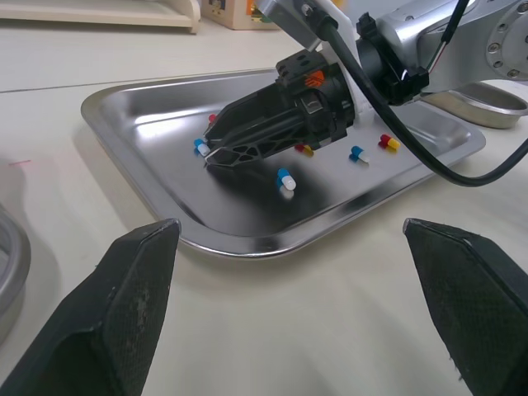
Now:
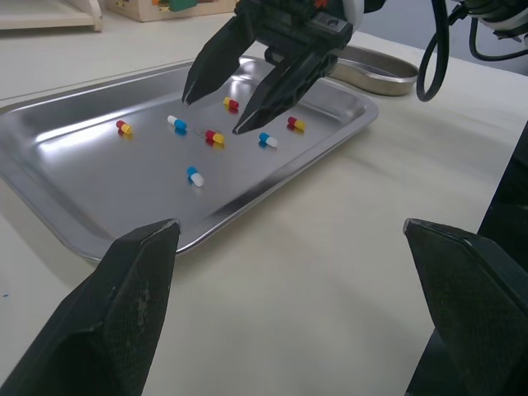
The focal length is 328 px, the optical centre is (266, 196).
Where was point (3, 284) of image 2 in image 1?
[98, 254]
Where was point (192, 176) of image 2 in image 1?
[283, 178]
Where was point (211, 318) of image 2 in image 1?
[305, 334]
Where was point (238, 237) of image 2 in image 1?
[332, 250]
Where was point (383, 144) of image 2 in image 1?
hidden
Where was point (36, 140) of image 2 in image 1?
[135, 122]
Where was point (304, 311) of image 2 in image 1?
[409, 348]
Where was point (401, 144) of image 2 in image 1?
[508, 180]
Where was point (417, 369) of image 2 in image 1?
out of view
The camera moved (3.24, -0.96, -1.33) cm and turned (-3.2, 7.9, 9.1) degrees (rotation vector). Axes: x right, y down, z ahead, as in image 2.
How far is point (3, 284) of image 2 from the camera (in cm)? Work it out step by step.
In image 1: (98, 254)
Lens distortion: small
With the camera's turn undone = (98, 254) rotated by (3.2, -7.9, -9.1) degrees = (50, 271)
Disparity in x = 50 − 3 = 47 px
Pixels from centre = 50 − 266 = -216 px
Depth = (focal length × move right − pixels from centre × move ahead) ÷ disparity = (328 × 3.24 − (-216) × (-1.33)) ÷ 47 = (1062.72 − 287.28) ÷ 47 = 775.44 ÷ 47 = 16.5 cm
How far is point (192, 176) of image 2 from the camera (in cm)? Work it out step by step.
In image 1: (283, 178)
Lens distortion: small
With the camera's turn undone = (283, 178) rotated by (3.2, -7.9, -9.1) degrees = (233, 161)
Disparity in x = 233 − 192 = 41 px
Pixels from centre = 233 − 266 = -33 px
Depth = (focal length × move right − pixels from centre × move ahead) ÷ disparity = (328 × 3.24 − (-33) × (-1.33)) ÷ 41 = (1062.72 − 43.89) ÷ 41 = 1018.83 ÷ 41 = 24.8 cm
